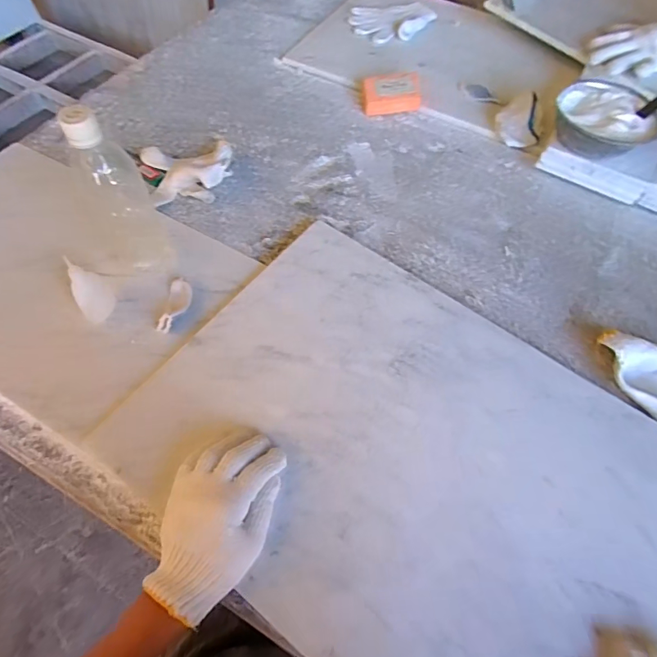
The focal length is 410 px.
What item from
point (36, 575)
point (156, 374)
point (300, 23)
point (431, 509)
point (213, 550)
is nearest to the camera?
point (213, 550)

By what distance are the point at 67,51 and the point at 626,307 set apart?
2.513 metres

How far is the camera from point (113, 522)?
1.315ft

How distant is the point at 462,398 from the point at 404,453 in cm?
9.4

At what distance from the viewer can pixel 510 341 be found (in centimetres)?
51.5

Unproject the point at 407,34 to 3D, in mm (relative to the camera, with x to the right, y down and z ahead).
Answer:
(156, -583, 856)

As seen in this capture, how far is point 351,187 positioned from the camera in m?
0.653

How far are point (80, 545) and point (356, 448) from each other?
105.8cm

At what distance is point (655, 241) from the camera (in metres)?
0.635

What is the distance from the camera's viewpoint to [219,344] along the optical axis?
47.8 cm

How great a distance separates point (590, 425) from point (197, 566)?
16.51 inches

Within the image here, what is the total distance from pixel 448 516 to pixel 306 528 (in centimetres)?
13.9

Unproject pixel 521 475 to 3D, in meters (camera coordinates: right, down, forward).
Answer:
(0.197, 0.151, 0.426)

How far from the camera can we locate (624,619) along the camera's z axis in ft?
1.198

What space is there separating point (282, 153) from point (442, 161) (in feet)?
0.864

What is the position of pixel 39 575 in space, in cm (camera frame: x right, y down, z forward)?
(-76.7, 65.6, 104.3)

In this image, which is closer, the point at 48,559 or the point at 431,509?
the point at 431,509

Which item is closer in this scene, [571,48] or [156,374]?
[156,374]

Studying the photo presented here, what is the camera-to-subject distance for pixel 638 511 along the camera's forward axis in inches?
16.28

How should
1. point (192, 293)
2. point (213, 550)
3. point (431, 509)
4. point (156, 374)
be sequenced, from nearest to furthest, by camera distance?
1. point (213, 550)
2. point (431, 509)
3. point (156, 374)
4. point (192, 293)

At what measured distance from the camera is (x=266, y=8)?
936 mm

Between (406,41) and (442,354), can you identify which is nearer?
(442,354)

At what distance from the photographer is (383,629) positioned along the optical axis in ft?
1.155
